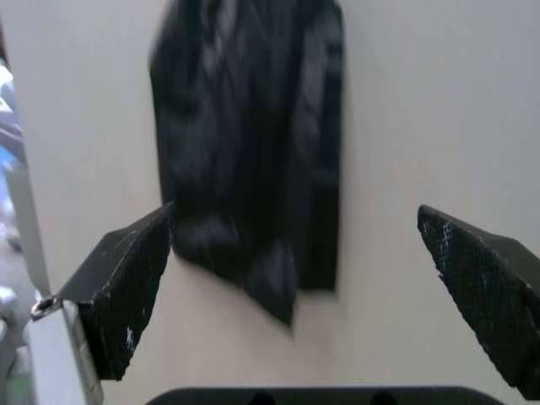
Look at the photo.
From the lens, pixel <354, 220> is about 37.1 cm away.
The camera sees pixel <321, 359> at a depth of 42.3 cm.
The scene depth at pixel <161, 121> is 44.3 cm.
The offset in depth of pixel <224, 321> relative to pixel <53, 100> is -7.9 cm.
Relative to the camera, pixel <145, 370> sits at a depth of 58.4 cm.
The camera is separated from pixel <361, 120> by 34.9 cm.
